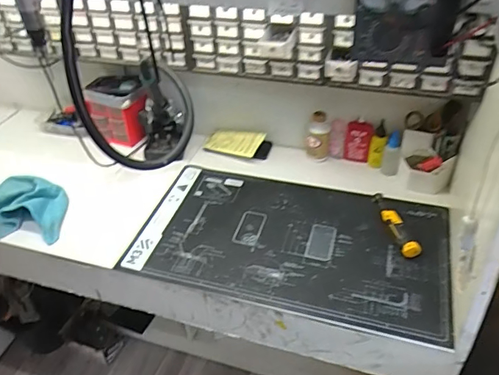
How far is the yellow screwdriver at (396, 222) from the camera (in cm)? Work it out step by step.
Edges: (373, 195), (416, 257)
Physical size across the view ≈ 14.7 cm
Apparent size = sqrt((416 - 373)^2 + (257 - 195)^2) = 75 px
Focal length ≈ 440 px
Depth = focal length * physical size / apparent size = 440 * 14.7 / 75 = 86.2 cm
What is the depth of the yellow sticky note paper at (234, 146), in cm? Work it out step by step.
Edges: (205, 141), (259, 146)
Physical size across the view ≈ 13.4 cm
Apparent size = sqrt((259 - 205)^2 + (146 - 141)^2) = 54 px
Depth = focal length * physical size / apparent size = 440 * 13.4 / 54 = 109.2 cm
